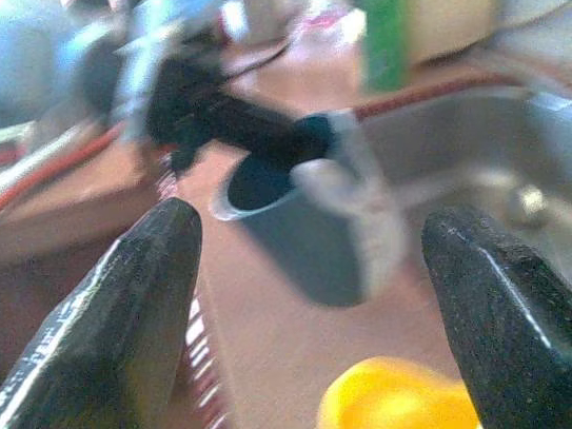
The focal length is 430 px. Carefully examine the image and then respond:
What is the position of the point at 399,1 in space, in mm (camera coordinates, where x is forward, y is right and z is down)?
(517, 143, -266)

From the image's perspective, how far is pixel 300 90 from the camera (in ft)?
2.139

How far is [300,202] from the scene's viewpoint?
0.191 meters

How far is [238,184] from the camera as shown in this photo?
230 millimetres

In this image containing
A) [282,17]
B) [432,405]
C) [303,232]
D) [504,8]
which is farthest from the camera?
[282,17]

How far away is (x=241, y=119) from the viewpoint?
0.720ft

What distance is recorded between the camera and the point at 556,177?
0.531 metres

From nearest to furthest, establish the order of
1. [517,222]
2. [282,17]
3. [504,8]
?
[517,222], [504,8], [282,17]

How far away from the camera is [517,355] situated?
0.065m

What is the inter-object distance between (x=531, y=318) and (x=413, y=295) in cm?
23.1

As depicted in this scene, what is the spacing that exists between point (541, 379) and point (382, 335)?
8.33 inches

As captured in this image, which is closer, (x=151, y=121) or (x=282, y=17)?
(x=151, y=121)

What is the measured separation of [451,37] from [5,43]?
58.7cm

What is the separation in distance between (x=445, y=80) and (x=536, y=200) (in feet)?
0.667

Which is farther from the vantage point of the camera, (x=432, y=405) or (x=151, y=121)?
(x=151, y=121)

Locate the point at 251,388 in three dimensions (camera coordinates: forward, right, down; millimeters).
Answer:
(255, -20, 103)

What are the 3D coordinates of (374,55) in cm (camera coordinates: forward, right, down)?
(55.3, 11.8, -21.2)

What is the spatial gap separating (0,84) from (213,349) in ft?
0.634

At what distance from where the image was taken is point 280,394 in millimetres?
247

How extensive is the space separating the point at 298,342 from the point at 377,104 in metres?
0.386

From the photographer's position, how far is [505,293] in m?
0.067

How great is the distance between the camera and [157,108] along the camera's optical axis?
0.681ft

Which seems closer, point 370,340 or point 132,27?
point 132,27
